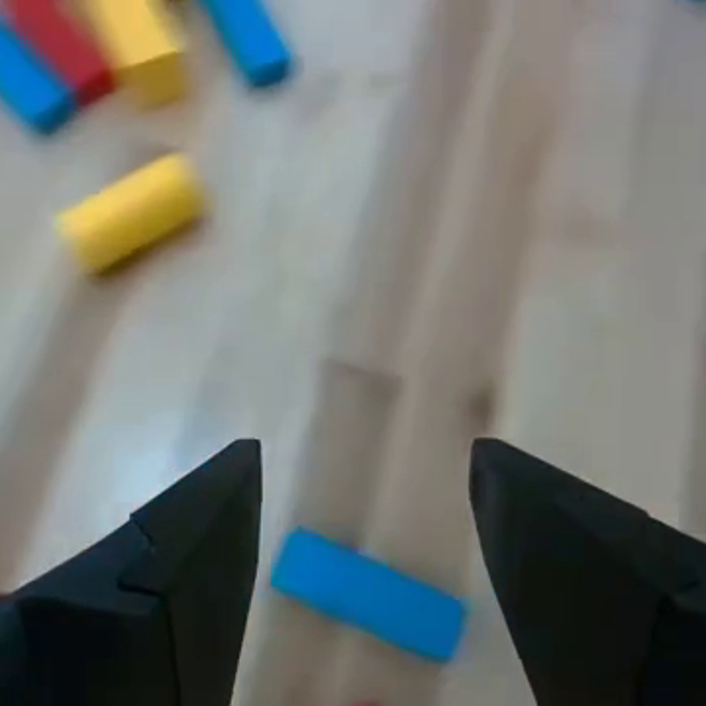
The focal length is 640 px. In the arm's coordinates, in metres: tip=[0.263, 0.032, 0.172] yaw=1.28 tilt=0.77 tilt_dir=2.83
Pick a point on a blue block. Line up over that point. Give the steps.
Blue block: at (365, 591)
Spot straight below the gripper: (328, 564)
Gap right in the image: about 0.014 m
Gap up in the image: about -0.009 m
Image right, in the arm's axes = (cos(yaw), sin(yaw)) = (cos(1.28), sin(1.28)) = (0.287, 0.958)
Image up, in the arm's axes = (-sin(yaw), cos(yaw)) = (-0.958, 0.287)
Move = gap right * image right + gap up * image up = 0.014 * (0.287, 0.958) + (-0.009) * (-0.958, 0.287) = (0.013, 0.011) m
Goal = tip + move = (0.263, 0.032) + (0.013, 0.011) = (0.276, 0.043) m
Distance to move = sqrt(0.013^2 + 0.011^2) = 0.017 m
Lined up to begin with (within 0.02 m)? 0.017 < 0.02, so yes
